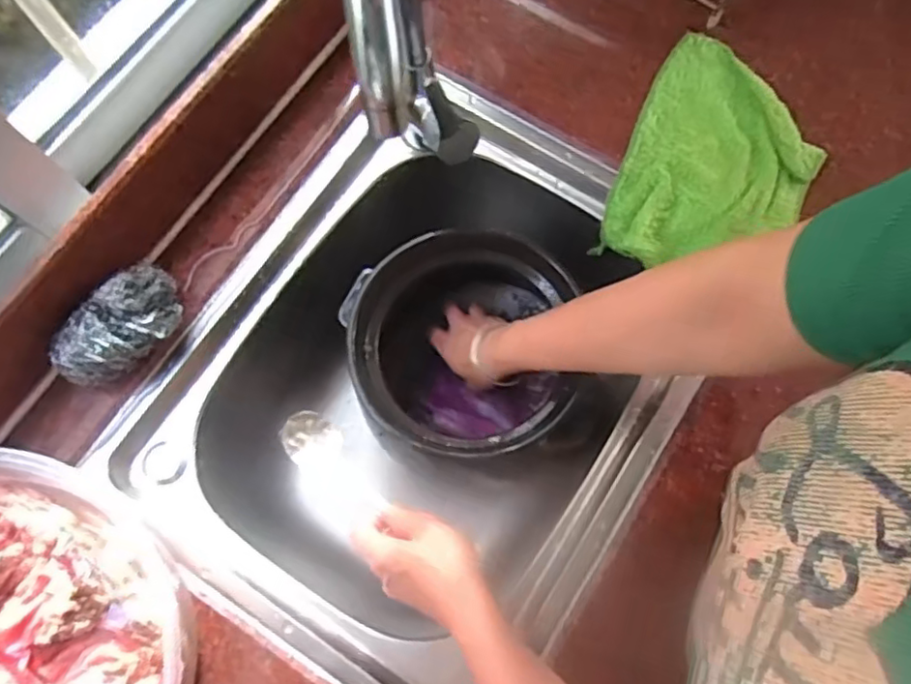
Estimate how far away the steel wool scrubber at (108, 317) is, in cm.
51.7
